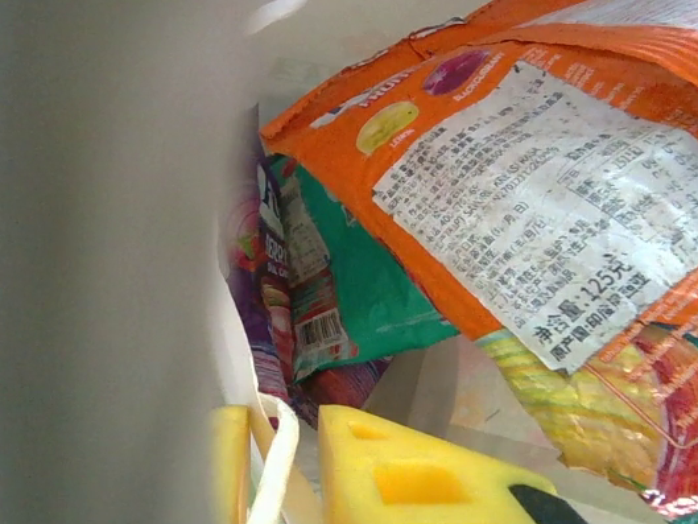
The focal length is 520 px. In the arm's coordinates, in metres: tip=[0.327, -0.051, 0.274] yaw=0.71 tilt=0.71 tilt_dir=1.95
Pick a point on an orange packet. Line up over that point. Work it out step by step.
Orange packet: pixel (525, 182)
Spot straight below the gripper: (177, 372)
Gap right in the image ≈ 0.048 m
Gap up in the image ≈ 0.047 m
Image right, in the arm's axes = (cos(yaw), sin(yaw)) = (cos(0.71), sin(0.71)) = (0.758, 0.652)
Image up, in the arm's axes = (-sin(yaw), cos(yaw)) = (-0.652, 0.758)
Move = gap right × image right + gap up × image up = 0.048 × (0.758, 0.652) + 0.047 × (-0.652, 0.758) = (0.006, 0.067) m
Goal = tip + move = (0.327, -0.051) + (0.006, 0.067) = (0.333, 0.016) m
Length of the move = √(0.006² + 0.067²) = 0.067 m
Lined up to begin with (within 0.02 m)? 0.067 ≥ 0.02, so no
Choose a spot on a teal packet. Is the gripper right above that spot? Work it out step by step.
Teal packet: pixel (374, 281)
Spot straight below the gripper: (177, 372)
Gap right in the image ≈ 0.087 m
Gap up in the image ≈ 0.046 m
Image right, in the arm's axes = (cos(yaw), sin(yaw)) = (cos(0.71), sin(0.71)) = (0.758, 0.652)
Image up, in the arm's axes = (-sin(yaw), cos(yaw)) = (-0.652, 0.758)
Move = gap right × image right + gap up × image up = 0.087 × (0.758, 0.652) + 0.046 × (-0.652, 0.758) = (0.036, 0.092) m
Goal = tip + move = (0.327, -0.051) + (0.036, 0.092) = (0.363, 0.041) m
Length of the move = √(0.036² + 0.092²) = 0.099 m
Lined up (within 0.02 m)? 0.099 ≥ 0.02, so no
